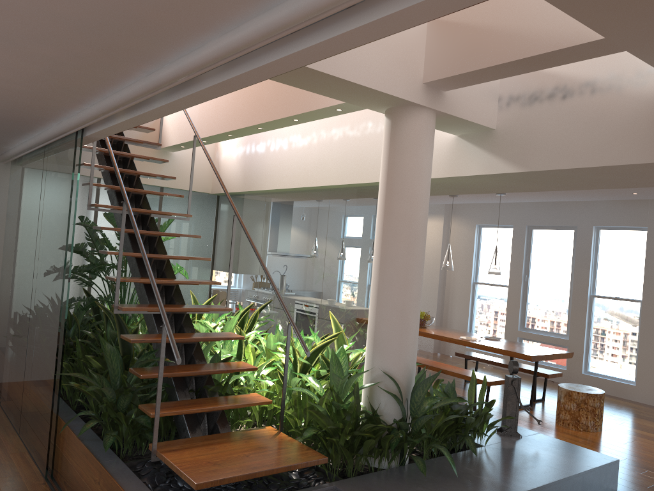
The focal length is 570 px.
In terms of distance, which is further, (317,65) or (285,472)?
(285,472)

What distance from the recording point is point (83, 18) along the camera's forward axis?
191cm

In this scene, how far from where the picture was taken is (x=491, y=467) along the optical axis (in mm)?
3558

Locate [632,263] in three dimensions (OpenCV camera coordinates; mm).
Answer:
(4217, 242, 7815)

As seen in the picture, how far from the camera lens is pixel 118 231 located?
4089 millimetres

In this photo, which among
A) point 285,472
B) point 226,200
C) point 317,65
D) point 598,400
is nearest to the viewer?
point 317,65

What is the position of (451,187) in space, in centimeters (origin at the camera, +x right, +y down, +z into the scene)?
(105, -49, 475)

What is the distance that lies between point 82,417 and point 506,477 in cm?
286

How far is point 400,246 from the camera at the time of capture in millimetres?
3485

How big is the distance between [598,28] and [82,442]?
11.6 feet

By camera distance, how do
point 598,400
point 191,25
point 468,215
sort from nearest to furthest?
point 191,25 → point 598,400 → point 468,215

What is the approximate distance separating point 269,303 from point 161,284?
2480 millimetres

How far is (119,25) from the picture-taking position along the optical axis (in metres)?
1.94

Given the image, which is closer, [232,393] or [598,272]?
[232,393]

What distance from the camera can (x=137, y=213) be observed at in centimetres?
438

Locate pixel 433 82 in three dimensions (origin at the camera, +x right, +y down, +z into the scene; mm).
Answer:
(641, -983, 3413)

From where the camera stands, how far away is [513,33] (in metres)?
2.97

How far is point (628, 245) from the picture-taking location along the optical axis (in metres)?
7.87

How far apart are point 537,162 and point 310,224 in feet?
8.73

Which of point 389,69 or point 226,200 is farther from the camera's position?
point 226,200

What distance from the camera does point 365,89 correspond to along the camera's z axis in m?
3.24

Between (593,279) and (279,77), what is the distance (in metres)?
6.69

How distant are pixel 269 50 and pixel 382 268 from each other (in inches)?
72.3
